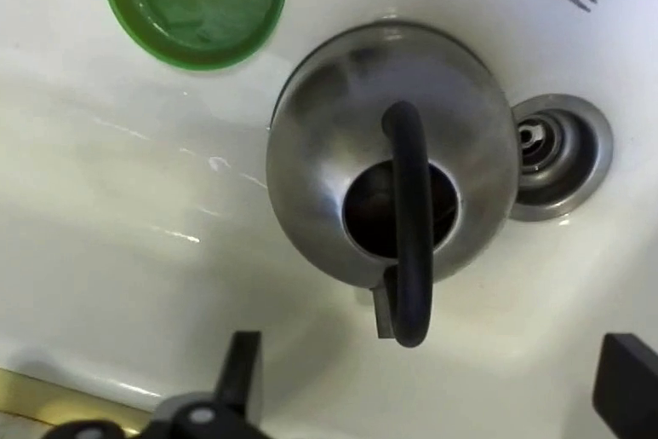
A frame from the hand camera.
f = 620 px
Q: Is the kettle more than 0.24 m wide, edge to edge? (Y/N)
A: N.
Q: What depth would a depth sensor at the camera report for the black loop handle?
A: 0.342 m.
Q: Can you tell how far the kettle is from the camera?
A: 0.413 m.
